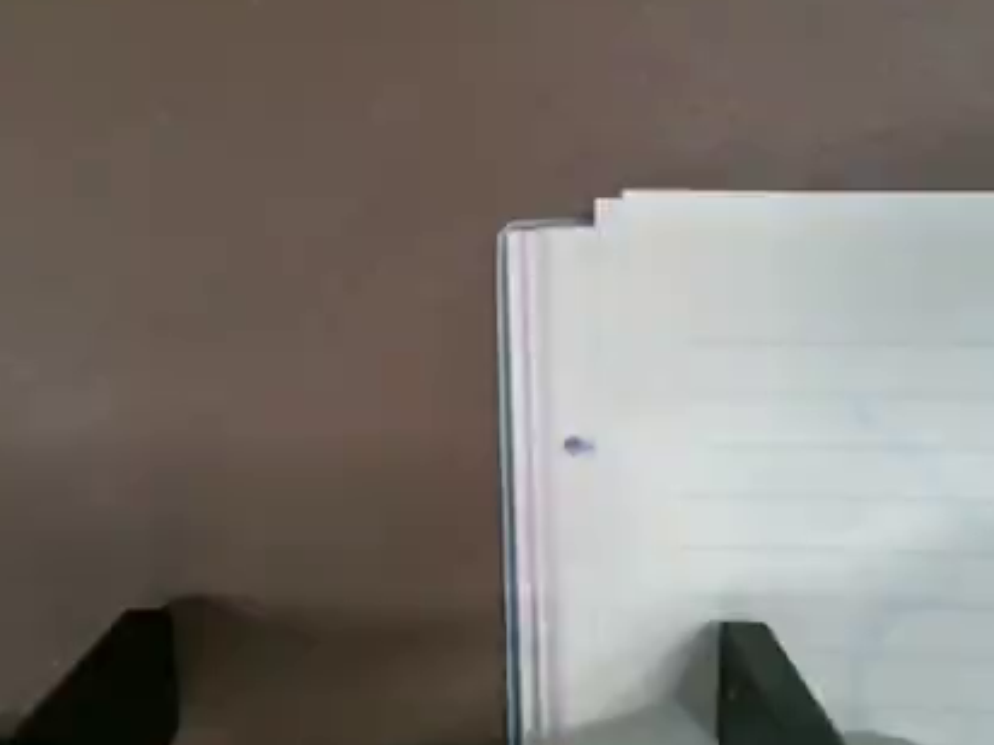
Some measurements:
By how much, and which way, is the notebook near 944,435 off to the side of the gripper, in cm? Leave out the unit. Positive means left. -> -7.6
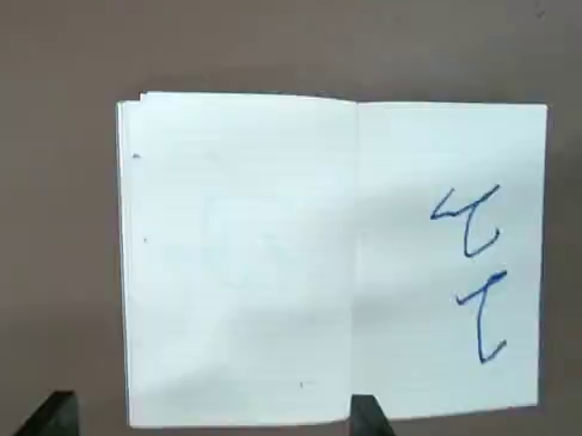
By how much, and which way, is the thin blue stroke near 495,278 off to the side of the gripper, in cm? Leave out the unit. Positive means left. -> -17.9
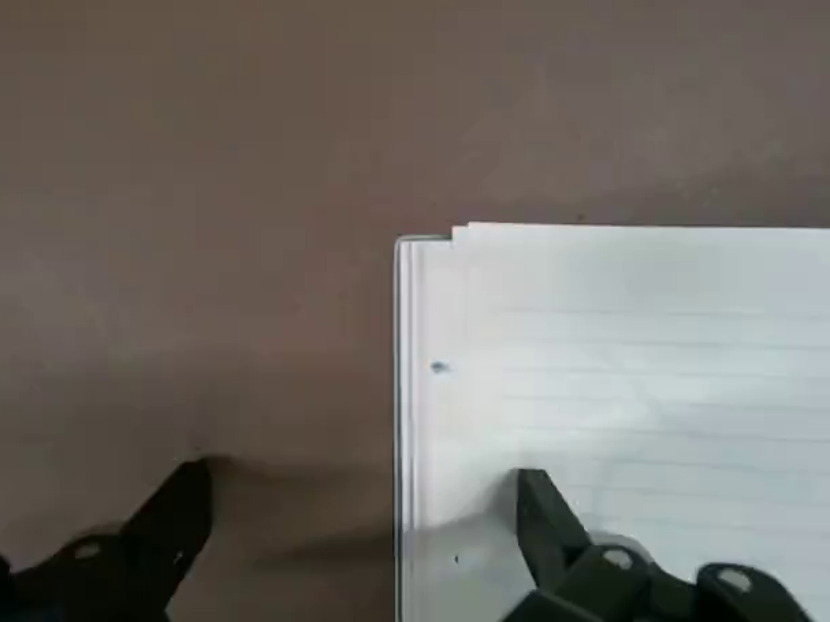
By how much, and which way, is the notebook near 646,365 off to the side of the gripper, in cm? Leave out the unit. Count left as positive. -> -7.6
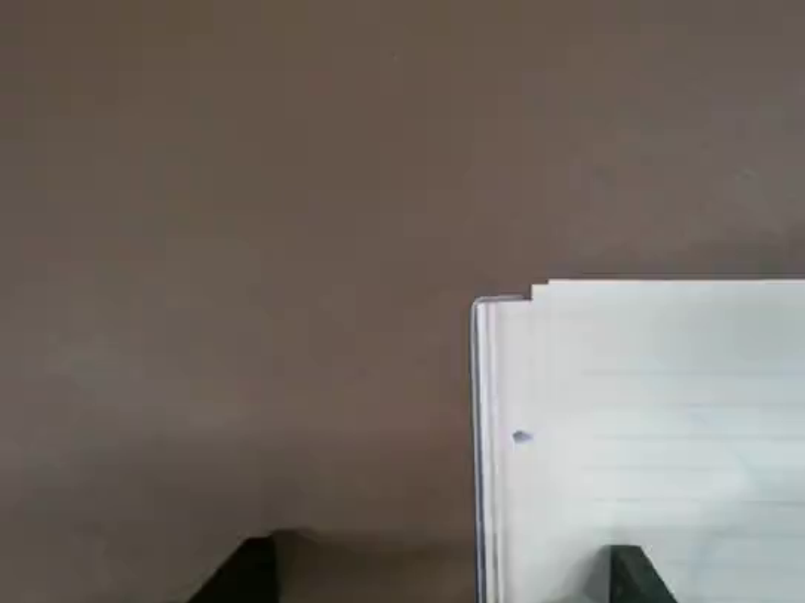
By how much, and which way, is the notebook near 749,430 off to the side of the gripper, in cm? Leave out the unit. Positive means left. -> -7.6
